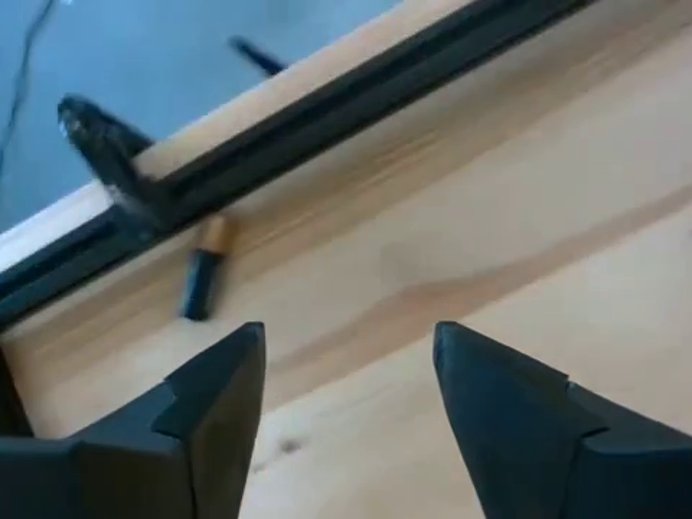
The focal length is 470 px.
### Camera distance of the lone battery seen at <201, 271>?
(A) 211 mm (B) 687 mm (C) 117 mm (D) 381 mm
A

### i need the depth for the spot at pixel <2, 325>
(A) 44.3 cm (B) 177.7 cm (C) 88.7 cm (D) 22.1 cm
D

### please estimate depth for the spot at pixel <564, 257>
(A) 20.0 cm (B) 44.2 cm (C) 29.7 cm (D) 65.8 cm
A

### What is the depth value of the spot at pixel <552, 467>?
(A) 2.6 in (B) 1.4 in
A

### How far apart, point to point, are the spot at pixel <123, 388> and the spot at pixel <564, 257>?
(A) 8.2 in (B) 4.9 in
A

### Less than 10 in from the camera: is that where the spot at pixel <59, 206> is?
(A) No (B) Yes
B

